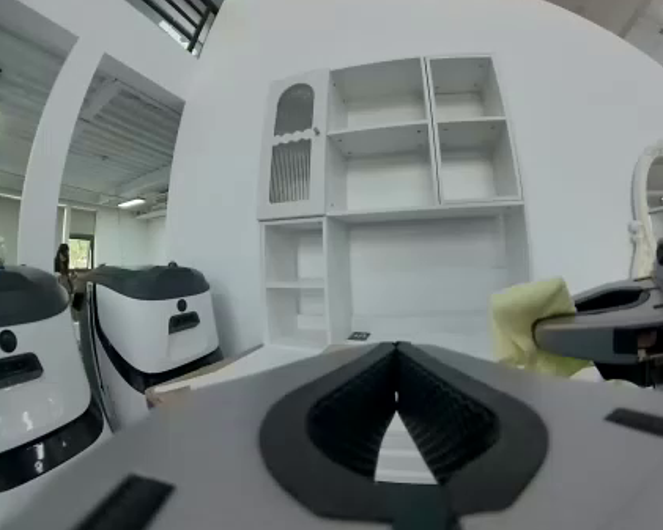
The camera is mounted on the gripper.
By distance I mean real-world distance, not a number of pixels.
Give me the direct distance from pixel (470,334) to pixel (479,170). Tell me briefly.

Roughly 70.6 cm.

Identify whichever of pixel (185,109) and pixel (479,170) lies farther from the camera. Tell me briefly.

Looks like pixel (185,109).

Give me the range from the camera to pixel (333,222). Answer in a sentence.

It's roughly 90.5 cm from the lens.

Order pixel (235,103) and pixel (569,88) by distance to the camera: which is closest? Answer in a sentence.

Pixel (569,88) is nearer.

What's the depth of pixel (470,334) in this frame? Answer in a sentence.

It's roughly 84.4 cm from the lens.

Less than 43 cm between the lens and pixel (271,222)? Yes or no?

no

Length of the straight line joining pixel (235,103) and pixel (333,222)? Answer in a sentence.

It comes to 122.7 cm.

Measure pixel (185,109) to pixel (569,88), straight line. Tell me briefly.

Around 264.1 cm, point to point.

